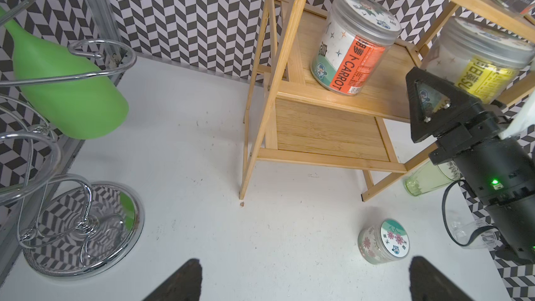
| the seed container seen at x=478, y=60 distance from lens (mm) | 228 |
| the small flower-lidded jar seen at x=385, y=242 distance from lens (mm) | 450 |
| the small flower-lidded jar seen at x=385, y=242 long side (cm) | 11.3 |
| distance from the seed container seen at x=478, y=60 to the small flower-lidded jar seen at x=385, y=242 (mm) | 358 |
